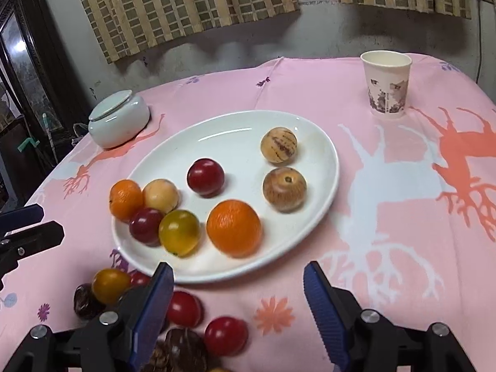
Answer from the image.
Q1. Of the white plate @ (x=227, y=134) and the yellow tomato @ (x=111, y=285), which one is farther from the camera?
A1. The white plate

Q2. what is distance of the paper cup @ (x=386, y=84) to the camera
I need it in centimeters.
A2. 26.3 cm

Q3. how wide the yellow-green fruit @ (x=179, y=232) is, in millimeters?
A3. 40 mm

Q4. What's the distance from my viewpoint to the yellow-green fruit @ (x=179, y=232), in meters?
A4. 0.220 m

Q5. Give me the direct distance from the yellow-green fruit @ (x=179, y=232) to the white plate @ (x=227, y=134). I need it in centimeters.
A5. 18.4 cm

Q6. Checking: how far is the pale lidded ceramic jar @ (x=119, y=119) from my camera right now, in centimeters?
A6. 44.5 cm

